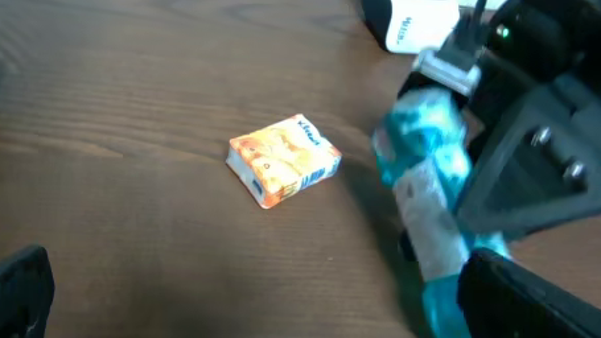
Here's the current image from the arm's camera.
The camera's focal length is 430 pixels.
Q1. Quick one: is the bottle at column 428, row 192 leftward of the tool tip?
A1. No

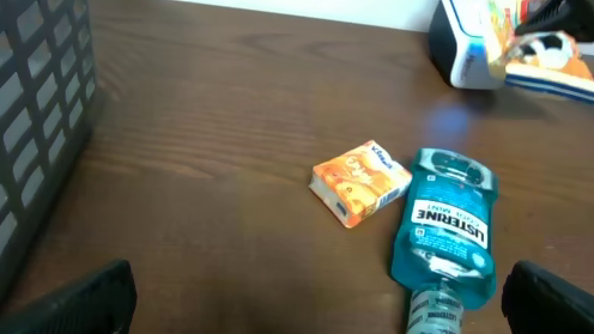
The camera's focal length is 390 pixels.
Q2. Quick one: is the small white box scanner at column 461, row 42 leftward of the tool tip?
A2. No

